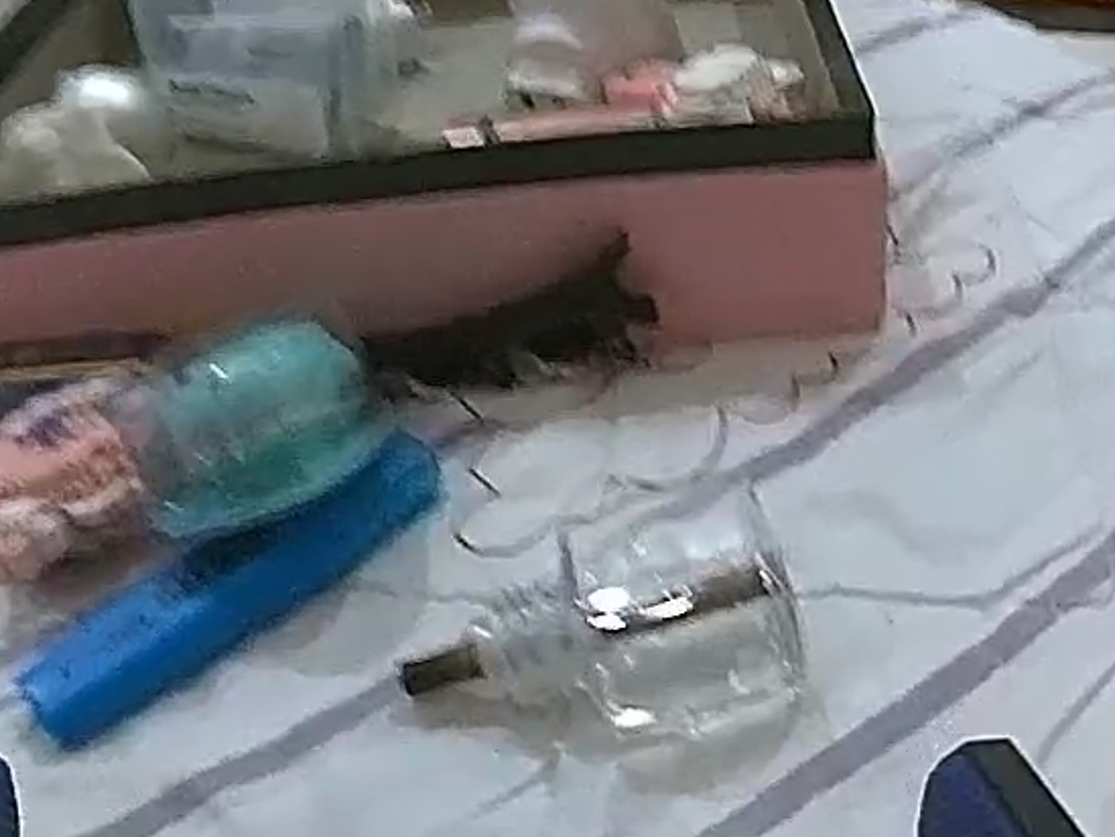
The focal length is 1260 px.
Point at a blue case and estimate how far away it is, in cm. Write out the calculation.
Pixel: (230, 590)
Endpoints: (30, 715), (434, 458)
Size in pixels = √((434 - 30)² + (715 - 458)²) = 479 px
Actual size ≈ 10.3 cm
Depth = focal length · actual size / size in pixels = 1260 · 10.3 / 479 = 27.1 cm
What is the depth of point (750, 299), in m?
0.29
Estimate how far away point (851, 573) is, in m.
0.24
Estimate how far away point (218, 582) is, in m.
0.25
